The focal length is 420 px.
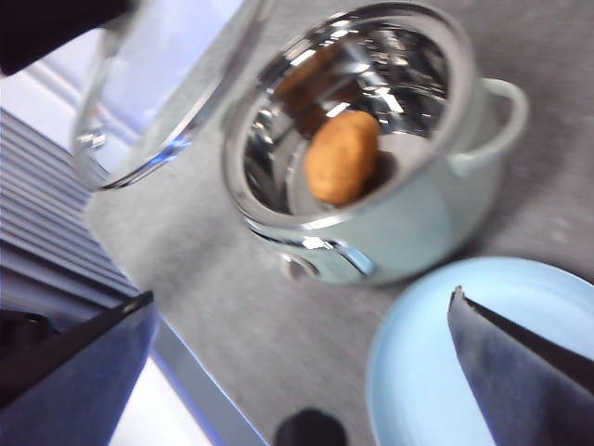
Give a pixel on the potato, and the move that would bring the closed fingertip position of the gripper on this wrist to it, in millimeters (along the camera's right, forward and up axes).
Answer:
(342, 156), offset (35, 243, 85)

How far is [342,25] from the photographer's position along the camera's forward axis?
1.327ft

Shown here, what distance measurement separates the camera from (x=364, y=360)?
1.266 ft

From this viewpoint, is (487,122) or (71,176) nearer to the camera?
(487,122)

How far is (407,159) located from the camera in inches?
17.71

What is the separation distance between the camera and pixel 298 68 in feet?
1.411

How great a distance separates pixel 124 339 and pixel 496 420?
3.76 inches

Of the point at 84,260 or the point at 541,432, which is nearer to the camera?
the point at 541,432

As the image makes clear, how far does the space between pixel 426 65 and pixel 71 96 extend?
130.4 cm

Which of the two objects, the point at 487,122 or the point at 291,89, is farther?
the point at 291,89

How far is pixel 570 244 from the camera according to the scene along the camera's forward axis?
1.124ft

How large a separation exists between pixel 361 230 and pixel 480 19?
1.195 ft

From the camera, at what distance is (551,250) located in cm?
34.8

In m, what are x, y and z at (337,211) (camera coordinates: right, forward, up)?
(0.024, 0.305, 0.008)

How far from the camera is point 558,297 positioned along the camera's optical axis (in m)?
0.321

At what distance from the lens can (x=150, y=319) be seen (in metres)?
0.120

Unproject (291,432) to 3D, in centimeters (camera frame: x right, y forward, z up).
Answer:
(-0.4, 12.9, -6.5)

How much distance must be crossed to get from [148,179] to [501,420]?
717 mm
